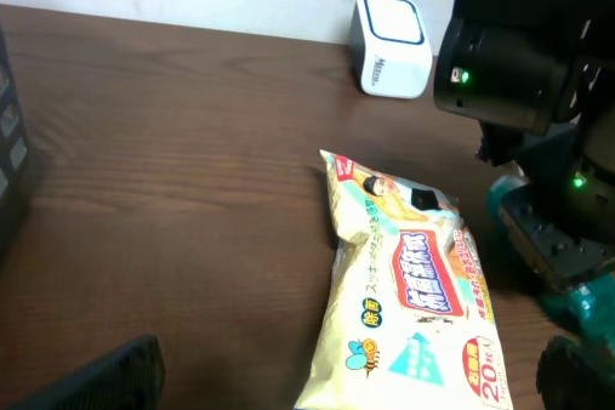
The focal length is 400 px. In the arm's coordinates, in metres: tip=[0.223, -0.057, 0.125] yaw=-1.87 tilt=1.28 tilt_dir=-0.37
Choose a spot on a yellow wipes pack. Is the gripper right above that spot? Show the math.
Yellow wipes pack: at (409, 364)
Where the gripper would land: below the image
Error right in the image ≈ 0.052 m
Error up in the image ≈ 0.045 m
Image right, in the arm's axes = (cos(yaw), sin(yaw)) = (cos(-1.87), sin(-1.87)) = (-0.295, -0.956)
Image up, in the arm's axes = (-sin(yaw), cos(yaw)) = (0.956, -0.295)
Move = error right × image right + error up × image up = 0.052 × (-0.295, -0.956) + 0.045 × (0.956, -0.295) = (0.028, -0.063) m
New position = tip + move = (0.223, -0.057) + (0.028, -0.063) = (0.251, -0.120) m
Distance to move = √(0.028² + (-0.063)²) = 0.069 m
Lined up (within 0.02 m)? 0.069 ≥ 0.02, so no
